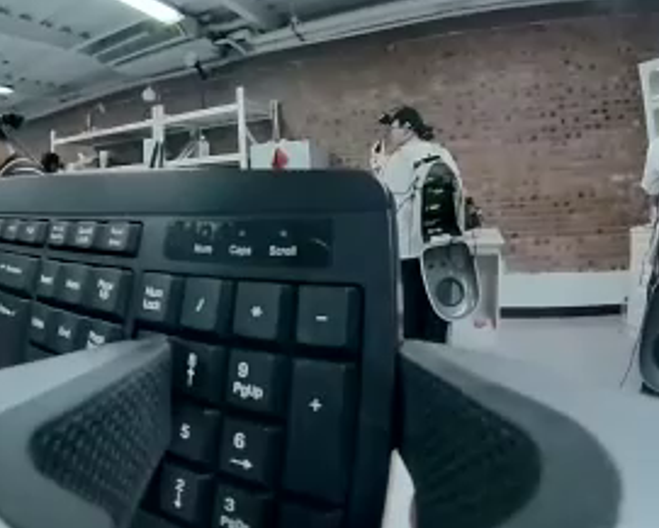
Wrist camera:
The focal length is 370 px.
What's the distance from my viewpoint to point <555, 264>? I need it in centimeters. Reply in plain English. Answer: The distance between the lens and point <555, 264> is 288.4 centimeters.
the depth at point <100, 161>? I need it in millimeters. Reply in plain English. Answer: The estimated depth of point <100, 161> from the camera is 3454 millimeters.
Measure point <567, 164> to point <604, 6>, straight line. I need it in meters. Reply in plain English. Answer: In the real scene, point <567, 164> and point <604, 6> are separated by 1.375 meters, point to point.
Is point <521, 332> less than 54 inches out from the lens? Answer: nope
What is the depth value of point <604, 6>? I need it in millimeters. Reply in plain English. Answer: Relative to the camera, point <604, 6> sits at a depth of 2198 millimeters.
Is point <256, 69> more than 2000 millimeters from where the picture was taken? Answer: yep
